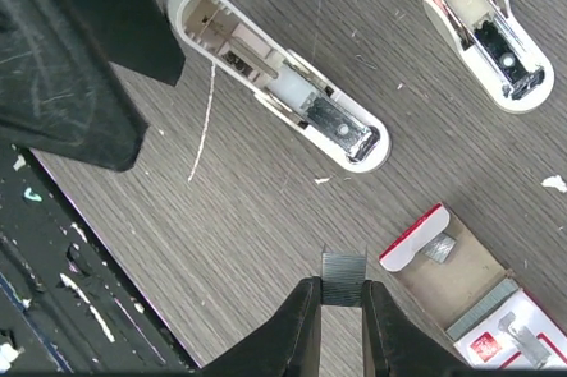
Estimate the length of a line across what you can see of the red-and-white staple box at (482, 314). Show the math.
Physical span: about 3.8 cm
Endpoints: (452, 342), (517, 284)
Apparent span = sqrt((517 - 452)^2 + (342 - 284)^2) = 87 px
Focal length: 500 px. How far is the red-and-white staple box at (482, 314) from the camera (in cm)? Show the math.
Depth = focal length * physical span / apparent span = 500 * 3.8 / 87 = 21.8 cm
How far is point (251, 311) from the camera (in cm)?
25.5
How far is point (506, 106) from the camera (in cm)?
21.7
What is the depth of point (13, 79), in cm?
10.2
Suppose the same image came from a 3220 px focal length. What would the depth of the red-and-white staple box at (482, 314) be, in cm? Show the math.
Depth = focal length * physical span / apparent span = 3220 * 3.8 / 87 = 140.6 cm
